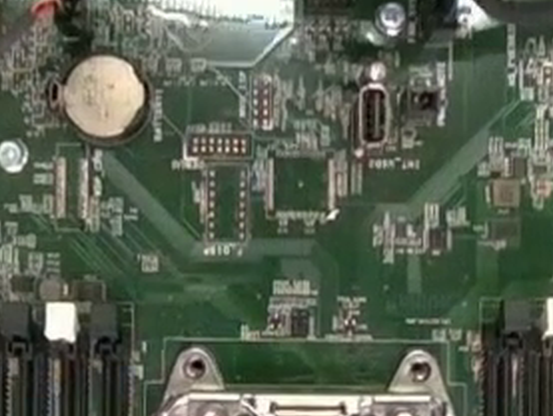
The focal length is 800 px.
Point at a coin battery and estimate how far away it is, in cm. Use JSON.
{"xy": [106, 99], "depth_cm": 19.3}
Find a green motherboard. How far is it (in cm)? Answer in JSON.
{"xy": [300, 259], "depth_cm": 19.9}
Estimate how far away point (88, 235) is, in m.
0.198
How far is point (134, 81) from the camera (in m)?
0.193
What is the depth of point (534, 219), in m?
0.199
